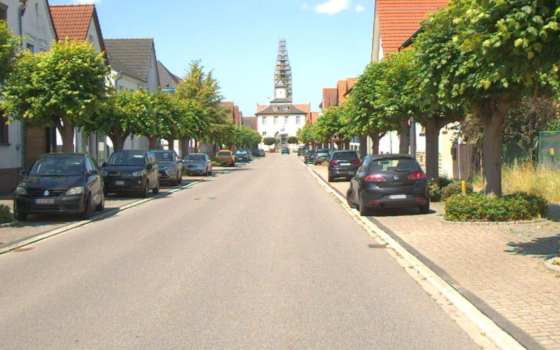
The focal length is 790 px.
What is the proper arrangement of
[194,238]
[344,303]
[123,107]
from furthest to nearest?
[123,107]
[194,238]
[344,303]

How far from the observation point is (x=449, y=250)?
40.7 ft

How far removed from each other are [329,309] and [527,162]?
895 inches

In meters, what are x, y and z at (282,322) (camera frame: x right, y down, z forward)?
(0.02, 1.28, 7.26)

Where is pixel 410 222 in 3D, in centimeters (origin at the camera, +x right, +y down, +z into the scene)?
(285, 100, 1725)

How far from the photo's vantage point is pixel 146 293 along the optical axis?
29.2 ft

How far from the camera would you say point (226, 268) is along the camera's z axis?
35.1 feet

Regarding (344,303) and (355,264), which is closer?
(344,303)

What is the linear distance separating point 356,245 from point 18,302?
20.6 ft

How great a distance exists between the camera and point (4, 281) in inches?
400

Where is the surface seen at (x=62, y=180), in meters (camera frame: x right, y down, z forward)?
(-5.28, 0.12, 19.35)

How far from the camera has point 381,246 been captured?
1342 cm

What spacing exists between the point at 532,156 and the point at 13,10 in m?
20.3

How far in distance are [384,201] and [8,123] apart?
1312 centimetres

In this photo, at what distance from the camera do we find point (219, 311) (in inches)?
305

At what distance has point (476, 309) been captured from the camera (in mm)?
7898

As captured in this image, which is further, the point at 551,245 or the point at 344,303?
the point at 551,245

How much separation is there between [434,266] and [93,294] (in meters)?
4.53

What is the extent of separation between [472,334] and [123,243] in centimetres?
848

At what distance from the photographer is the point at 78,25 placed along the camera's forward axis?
4190 centimetres

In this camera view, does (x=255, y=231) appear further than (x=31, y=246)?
Yes

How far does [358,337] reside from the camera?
674 centimetres

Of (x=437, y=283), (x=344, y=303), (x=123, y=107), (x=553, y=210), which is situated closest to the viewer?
(x=344, y=303)
